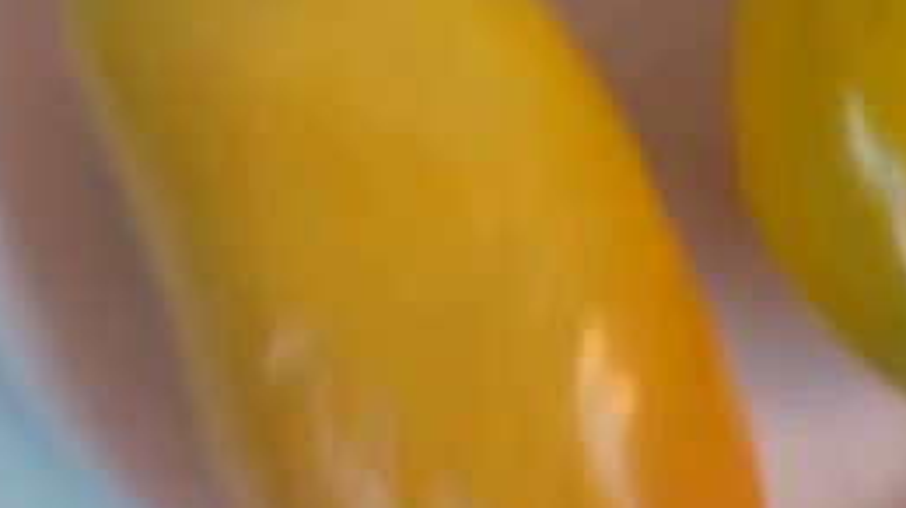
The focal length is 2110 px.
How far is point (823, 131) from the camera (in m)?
0.238
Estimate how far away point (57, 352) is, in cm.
31.1
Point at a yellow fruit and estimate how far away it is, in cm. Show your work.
Location: (453, 352)
Endpoints: (191, 372), (658, 203)
Size in the image = √((658 - 191)² + (372 - 203)²) = 497 px
Real size ≈ 6.2 cm
Distance from the camera = focal length × real size / size in the image = 2110 × 6.2 / 497 = 26.3 cm
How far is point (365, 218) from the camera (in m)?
0.253
